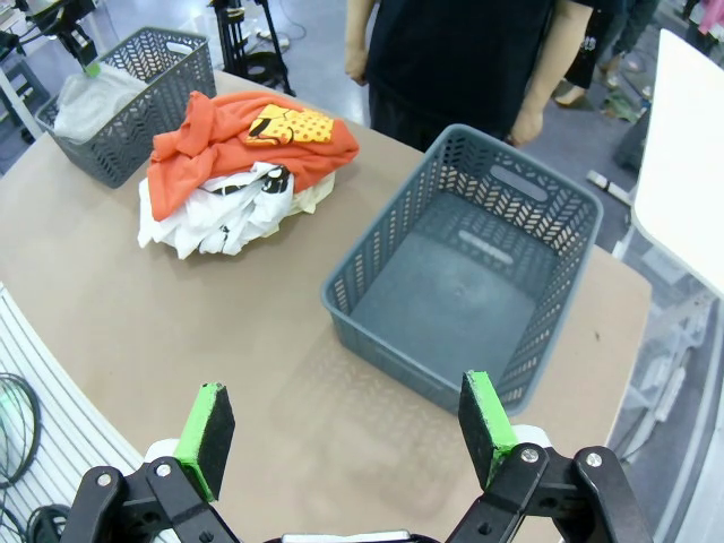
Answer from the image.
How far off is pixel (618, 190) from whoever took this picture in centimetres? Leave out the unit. 172.5
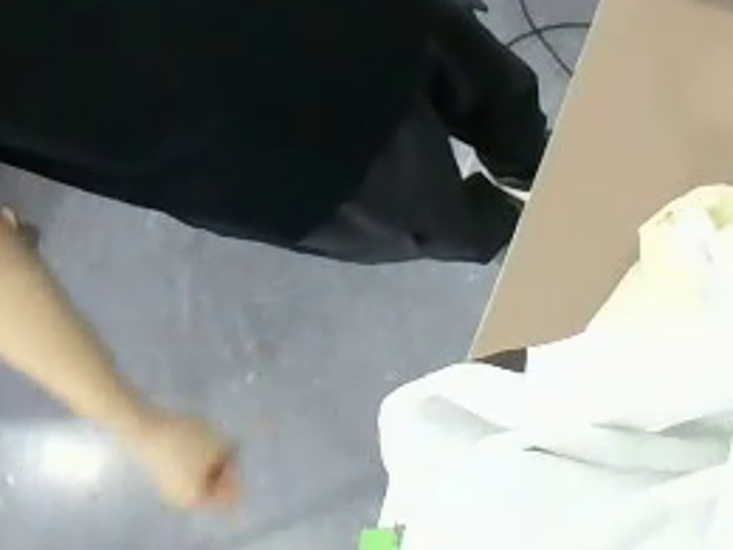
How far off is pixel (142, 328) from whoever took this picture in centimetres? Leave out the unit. 207.3
